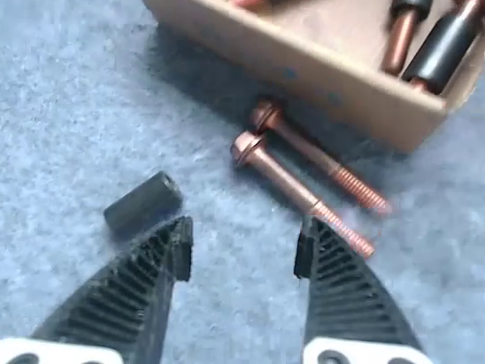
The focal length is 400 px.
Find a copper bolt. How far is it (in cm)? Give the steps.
Location: (266, 116)
Opposite edges: (254, 109), (389, 203)
Size in the image = sqrt((389 - 254)^2 + (203 - 109)^2) = 165 px
True size ≈ 7.1 cm
Depth = focal length * true size / size in the image = 400 * 7.1 / 165 = 17.2 cm
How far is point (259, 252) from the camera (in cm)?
17.6
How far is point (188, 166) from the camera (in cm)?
19.6
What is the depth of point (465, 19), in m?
0.17
